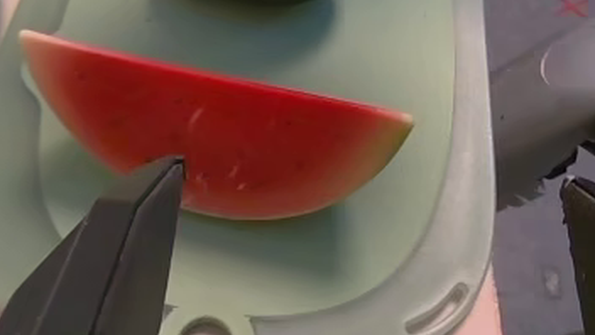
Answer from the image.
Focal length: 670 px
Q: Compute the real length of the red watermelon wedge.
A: 4.0 inches.
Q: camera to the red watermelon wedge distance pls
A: 7.8 inches.
